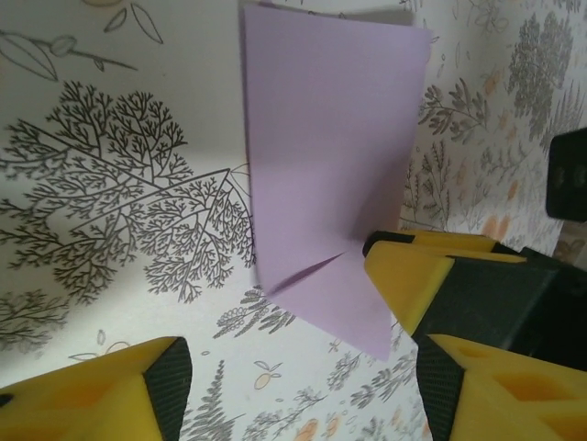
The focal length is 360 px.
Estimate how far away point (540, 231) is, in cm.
47.3
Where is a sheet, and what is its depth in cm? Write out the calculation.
Location: (330, 156)
Opposite edges: (297, 315), (336, 19)
Apparent size = sqrt((336 - 297)^2 + (315 - 19)^2) = 299 px
Real size ≈ 12.7 cm
Depth = focal length * real size / apparent size = 360 * 12.7 / 299 = 15.3 cm
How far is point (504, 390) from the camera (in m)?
0.063
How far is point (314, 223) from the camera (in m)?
0.158
